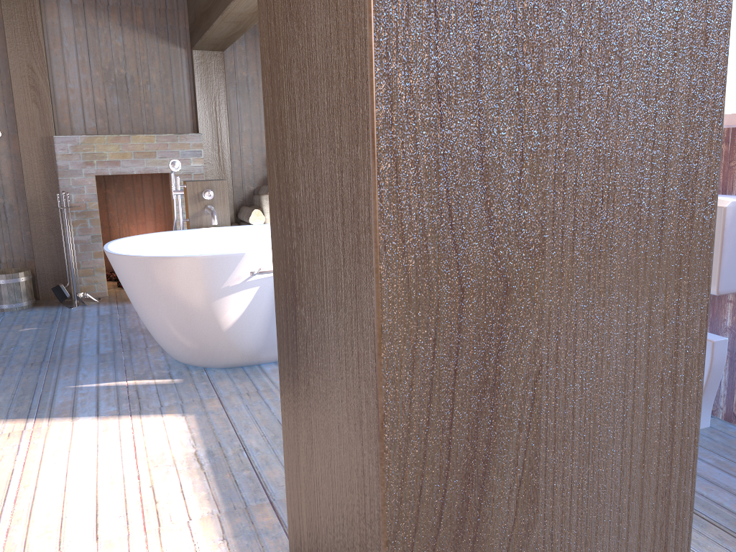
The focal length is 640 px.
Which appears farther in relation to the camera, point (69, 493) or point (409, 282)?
point (69, 493)

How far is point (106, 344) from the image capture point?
153 inches

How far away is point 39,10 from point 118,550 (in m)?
4.47

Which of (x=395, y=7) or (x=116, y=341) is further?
(x=116, y=341)

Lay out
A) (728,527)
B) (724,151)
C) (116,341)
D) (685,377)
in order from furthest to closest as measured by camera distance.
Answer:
(116,341), (724,151), (728,527), (685,377)

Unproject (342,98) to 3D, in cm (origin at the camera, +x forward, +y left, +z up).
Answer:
(37, 1, 10)

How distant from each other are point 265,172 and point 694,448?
5.56 metres

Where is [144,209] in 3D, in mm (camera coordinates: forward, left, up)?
(6560, 2297, 684)

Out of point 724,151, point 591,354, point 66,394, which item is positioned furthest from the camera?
point 66,394

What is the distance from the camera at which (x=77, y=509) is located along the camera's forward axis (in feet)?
6.79

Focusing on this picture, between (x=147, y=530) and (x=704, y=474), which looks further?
(x=704, y=474)

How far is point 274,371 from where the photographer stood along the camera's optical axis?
10.9 feet

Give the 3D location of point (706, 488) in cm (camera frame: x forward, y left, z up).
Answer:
(209, -111, -70)

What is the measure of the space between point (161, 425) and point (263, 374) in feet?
2.29

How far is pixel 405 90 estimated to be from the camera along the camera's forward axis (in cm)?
34

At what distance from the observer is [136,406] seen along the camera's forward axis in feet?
9.56

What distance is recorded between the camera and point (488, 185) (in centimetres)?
37

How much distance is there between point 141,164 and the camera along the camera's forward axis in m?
5.19

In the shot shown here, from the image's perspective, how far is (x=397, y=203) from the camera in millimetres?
349

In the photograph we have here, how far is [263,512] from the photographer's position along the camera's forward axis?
79.7 inches

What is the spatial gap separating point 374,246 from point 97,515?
6.71 ft

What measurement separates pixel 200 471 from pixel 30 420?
1.01 meters

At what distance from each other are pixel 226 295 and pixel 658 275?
2847mm
